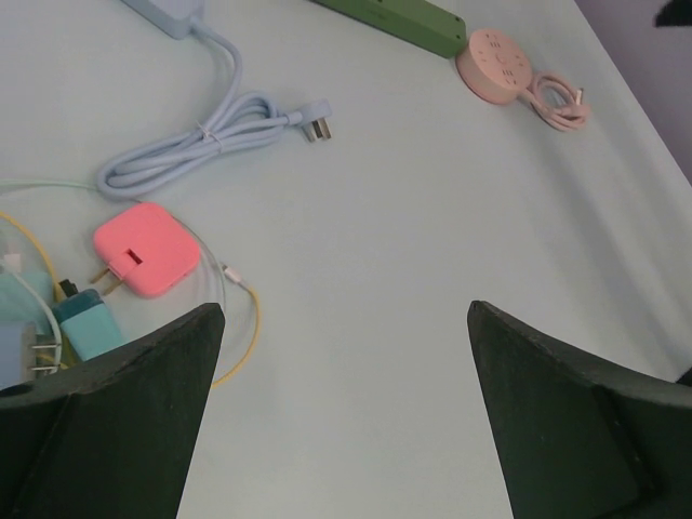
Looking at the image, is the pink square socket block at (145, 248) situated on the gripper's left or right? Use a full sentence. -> The side of the gripper that the pink square socket block at (145, 248) is on is the left.
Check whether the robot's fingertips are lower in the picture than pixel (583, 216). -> Yes.
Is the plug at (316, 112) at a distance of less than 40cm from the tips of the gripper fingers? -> yes
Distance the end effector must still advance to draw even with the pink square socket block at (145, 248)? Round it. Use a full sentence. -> The forward offset of the pink square socket block at (145, 248) from the gripper's fingertips along the gripper's axis is 12cm.
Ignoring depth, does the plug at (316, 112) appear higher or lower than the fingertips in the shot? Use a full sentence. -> The plug at (316, 112) is higher in the shot.
